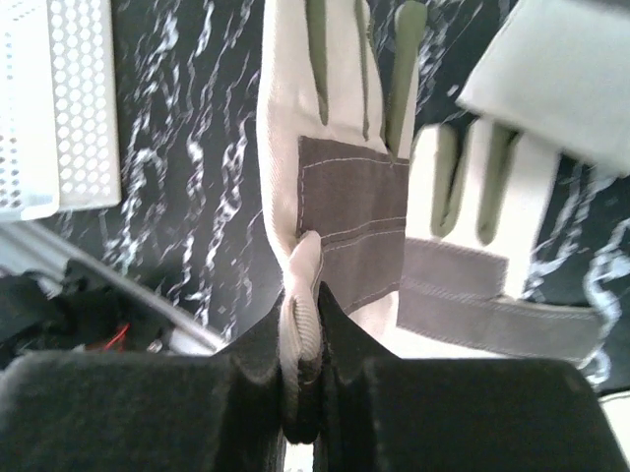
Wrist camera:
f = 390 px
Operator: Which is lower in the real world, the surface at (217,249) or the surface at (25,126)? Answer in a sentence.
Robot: It's the surface at (217,249).
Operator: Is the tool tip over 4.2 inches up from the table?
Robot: Yes.
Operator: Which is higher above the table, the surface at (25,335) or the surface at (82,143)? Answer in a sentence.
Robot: The surface at (25,335) is higher.
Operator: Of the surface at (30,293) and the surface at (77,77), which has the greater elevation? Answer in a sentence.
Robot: It's the surface at (30,293).
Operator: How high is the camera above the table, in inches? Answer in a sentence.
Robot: The camera is at 12.6 inches.
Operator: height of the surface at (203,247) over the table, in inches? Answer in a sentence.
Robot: It's 0.0 inches up.
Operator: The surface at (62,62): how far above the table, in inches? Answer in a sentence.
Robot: It's 2.7 inches up.
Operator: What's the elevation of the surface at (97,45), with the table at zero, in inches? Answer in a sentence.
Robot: It's 1.0 inches up.
